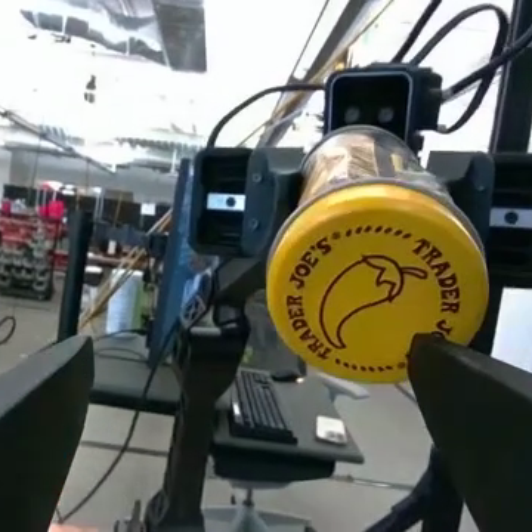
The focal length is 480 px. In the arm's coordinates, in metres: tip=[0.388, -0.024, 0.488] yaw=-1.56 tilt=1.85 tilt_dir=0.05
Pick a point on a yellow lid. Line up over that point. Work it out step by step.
Yellow lid: pixel (374, 296)
Going straight down, the gripper lands at: (253, 354)
Gap right in the image: about 0.024 m
Gap up in the image: about -0.004 m
Image right, in the arm's axes = (cos(yaw), sin(yaw)) = (cos(-1.56), sin(-1.56)) = (0.011, -1.000)
Image up, in the arm's axes = (-sin(yaw), cos(yaw)) = (1.000, 0.011)
Move = gap right * image right + gap up * image up = 0.024 * (0.011, -1.000) + (-0.004) * (1.000, 0.011) = (-0.004, -0.024) m
New position = tip + move = (0.388, -0.024) + (-0.004, -0.024) = (0.384, -0.048) m
Length of the move = sqrt((-0.004)^2 + (-0.024)^2) = 0.024 m
Already lined up (within 0.02 m)? 0.024 >= 0.02, so no
